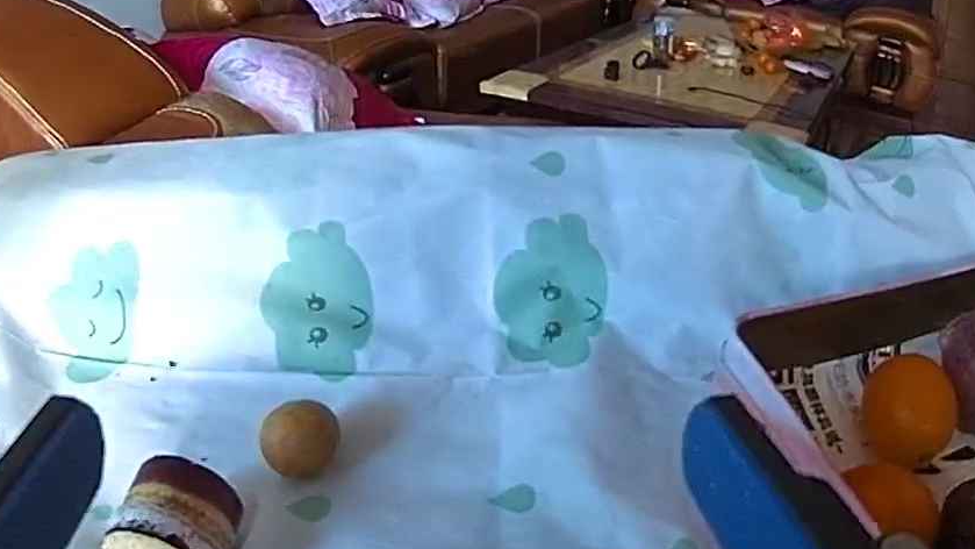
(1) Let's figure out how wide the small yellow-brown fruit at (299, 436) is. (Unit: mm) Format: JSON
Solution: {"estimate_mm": 25}
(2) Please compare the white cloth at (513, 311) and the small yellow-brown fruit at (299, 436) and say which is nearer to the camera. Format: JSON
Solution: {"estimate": "small yellow-brown fruit"}
